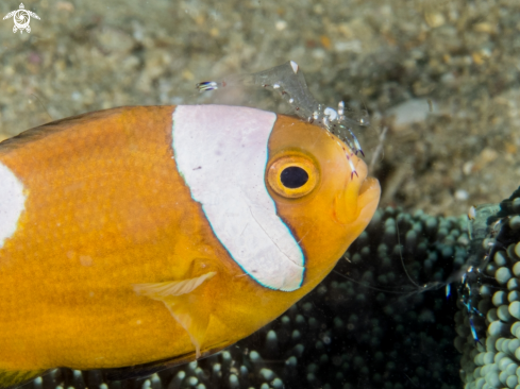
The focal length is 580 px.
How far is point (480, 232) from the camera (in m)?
0.105
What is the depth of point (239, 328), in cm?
8.4
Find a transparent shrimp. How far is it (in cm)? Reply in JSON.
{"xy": [302, 103], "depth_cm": 8.1}
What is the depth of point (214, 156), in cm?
7.8
